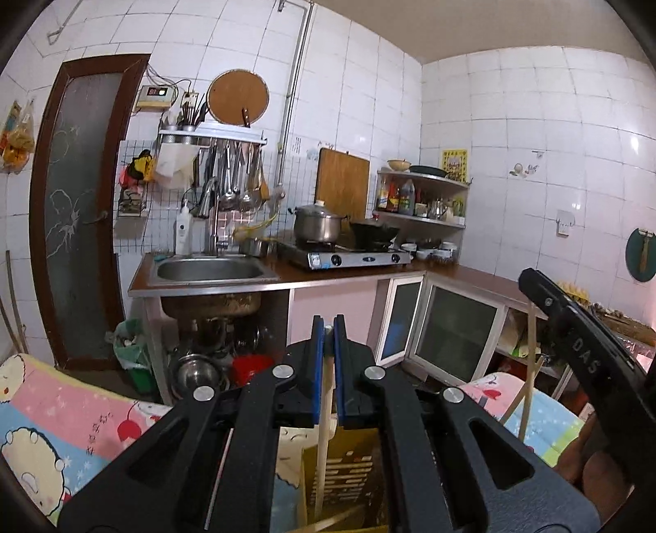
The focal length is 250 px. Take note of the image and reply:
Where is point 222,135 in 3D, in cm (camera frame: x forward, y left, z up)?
(112.7, 55.6, 65.7)

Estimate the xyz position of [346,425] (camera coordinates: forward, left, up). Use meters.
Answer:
(0.064, -0.005, -0.049)

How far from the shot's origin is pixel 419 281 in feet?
4.933

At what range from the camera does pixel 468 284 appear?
4.178 feet

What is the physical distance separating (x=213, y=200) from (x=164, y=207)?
295 millimetres

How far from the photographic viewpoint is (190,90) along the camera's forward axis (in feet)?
3.283

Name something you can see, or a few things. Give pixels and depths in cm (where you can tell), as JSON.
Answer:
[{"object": "slotted yellow plastic utensil holder", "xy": [348, 476], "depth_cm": 16.4}, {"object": "glossy cartoon-printed tablecloth", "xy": [53, 427]}]

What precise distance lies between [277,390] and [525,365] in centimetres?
162.6

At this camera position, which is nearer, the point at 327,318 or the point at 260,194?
the point at 327,318

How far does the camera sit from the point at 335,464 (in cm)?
15.8

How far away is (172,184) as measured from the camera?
100.9 centimetres

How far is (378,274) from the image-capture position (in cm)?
126.2

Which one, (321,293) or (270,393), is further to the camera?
(321,293)

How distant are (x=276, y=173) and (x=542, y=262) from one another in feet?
6.195

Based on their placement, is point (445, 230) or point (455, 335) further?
point (445, 230)

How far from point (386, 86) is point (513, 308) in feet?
6.369

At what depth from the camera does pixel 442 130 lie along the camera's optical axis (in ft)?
6.288

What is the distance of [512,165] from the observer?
4.702 feet
